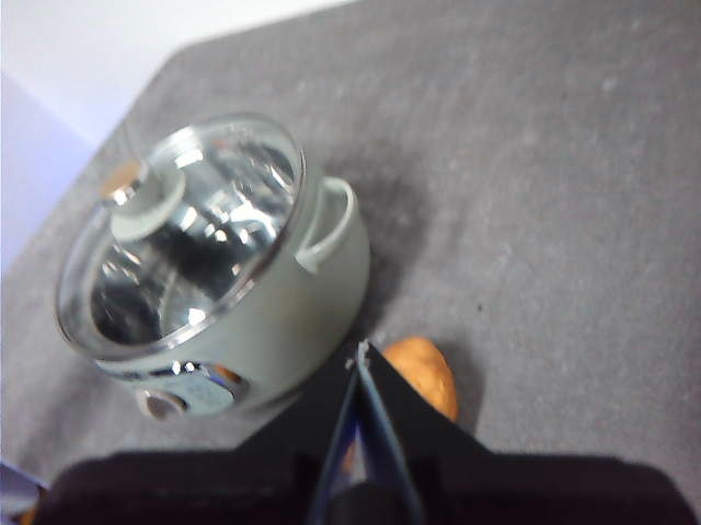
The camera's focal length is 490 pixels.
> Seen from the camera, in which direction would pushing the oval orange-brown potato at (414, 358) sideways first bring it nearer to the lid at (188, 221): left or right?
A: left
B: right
A
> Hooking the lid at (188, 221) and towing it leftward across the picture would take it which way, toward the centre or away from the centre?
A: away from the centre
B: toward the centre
A
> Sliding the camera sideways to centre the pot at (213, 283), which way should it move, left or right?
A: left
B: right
A
